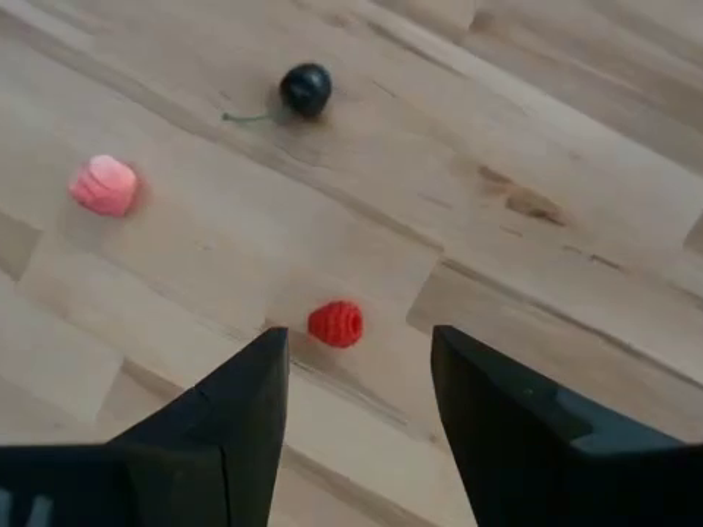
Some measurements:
Calculate the tool-frame translation, excluding approach, that aligns the gripper with the dark cherry. Answer in centimetres. Digits only. Count right and down as positive. Answer: [-2.0, -5.6]
how far forward along the approach axis is the dark cherry relative to the finger tips
Answer in centimetres. Digits only. Answer: 13.8
